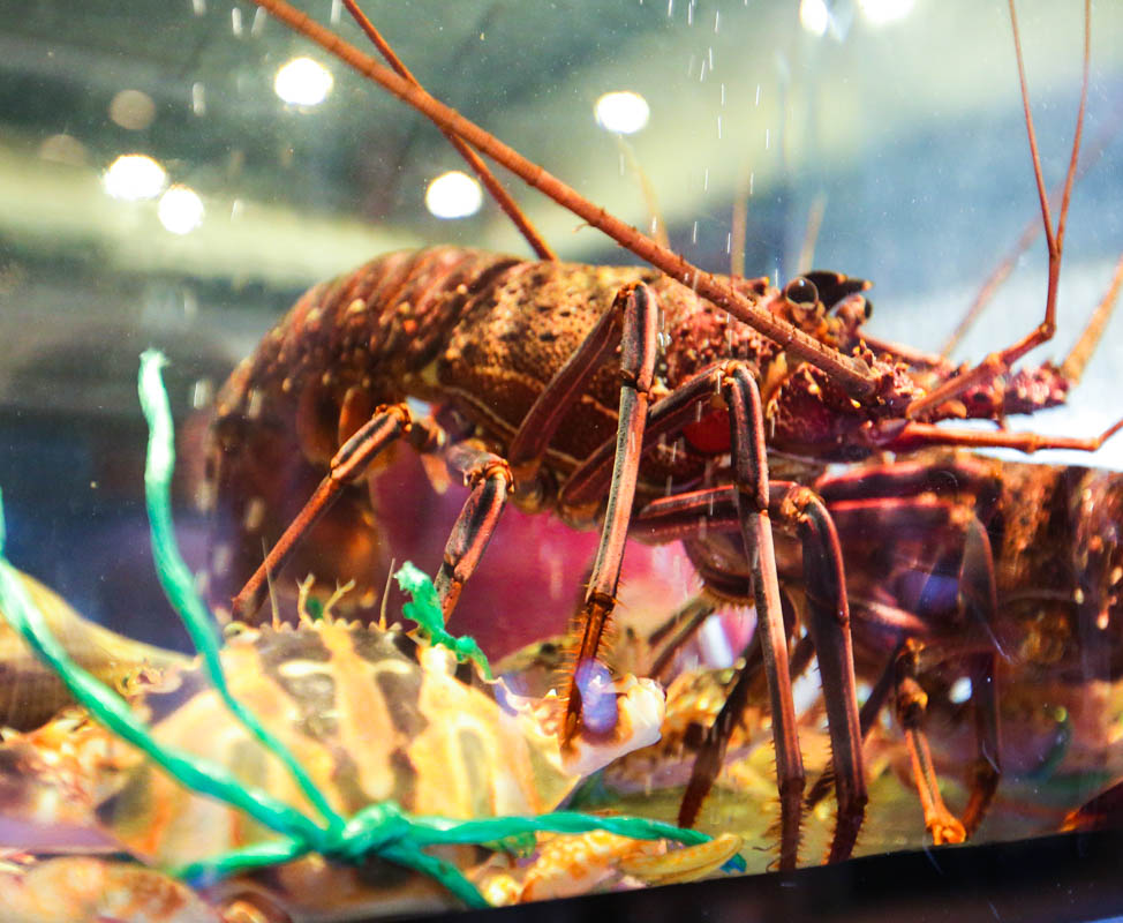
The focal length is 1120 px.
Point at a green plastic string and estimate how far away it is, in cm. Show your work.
Pixel: (182, 575)
Endpoints: (141, 357), (331, 827)
Size in the image = √((331 - 141)² + (827 - 357)²) = 507 px
Physical size ≈ 13.6 cm
Distance = focal length × physical size / size in the image = 1120 × 13.6 / 507 = 30.0 cm
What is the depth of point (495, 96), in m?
0.41
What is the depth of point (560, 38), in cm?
42.5
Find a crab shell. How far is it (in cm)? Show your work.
Pixel: (352, 736)
Endpoints: (121, 759), (661, 718)
Size in the image = √((661 - 121)² + (759 - 718)²) = 542 px
Physical size ≈ 14.7 cm
Distance = focal length × physical size / size in the image = 1120 × 14.7 / 542 = 30.4 cm
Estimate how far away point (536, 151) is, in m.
0.42
